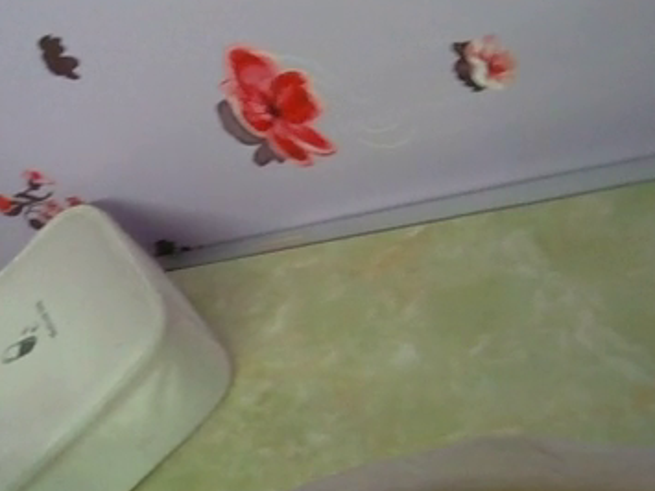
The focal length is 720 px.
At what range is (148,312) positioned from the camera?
512mm

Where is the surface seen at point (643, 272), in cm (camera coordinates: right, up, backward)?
(18.8, -1.7, -45.9)

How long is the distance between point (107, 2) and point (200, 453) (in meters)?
0.336

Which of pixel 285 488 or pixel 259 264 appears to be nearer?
pixel 285 488

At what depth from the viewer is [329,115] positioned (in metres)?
0.555

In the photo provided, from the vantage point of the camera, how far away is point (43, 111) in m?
0.606

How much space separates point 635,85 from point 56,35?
0.407 metres

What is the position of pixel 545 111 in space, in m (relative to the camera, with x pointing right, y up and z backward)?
(0.145, 0.089, -0.517)

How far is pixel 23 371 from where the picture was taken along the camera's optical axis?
545 millimetres

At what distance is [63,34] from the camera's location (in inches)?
21.08

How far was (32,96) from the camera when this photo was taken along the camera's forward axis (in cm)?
59.4

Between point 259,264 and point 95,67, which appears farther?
point 259,264

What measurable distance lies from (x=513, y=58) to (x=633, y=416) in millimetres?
233

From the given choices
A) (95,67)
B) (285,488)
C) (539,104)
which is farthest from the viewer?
(95,67)

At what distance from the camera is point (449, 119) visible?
0.537 m

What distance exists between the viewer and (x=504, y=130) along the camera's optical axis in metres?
0.536

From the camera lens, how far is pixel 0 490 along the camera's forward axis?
47.1 centimetres

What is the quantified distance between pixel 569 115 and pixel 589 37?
61mm

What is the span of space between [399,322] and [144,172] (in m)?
0.276

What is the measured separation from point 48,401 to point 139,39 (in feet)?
0.907

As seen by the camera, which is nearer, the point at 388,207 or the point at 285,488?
the point at 285,488

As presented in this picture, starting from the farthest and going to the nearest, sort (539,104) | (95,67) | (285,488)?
(95,67), (539,104), (285,488)

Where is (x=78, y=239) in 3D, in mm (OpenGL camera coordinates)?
(-224, 6, -625)
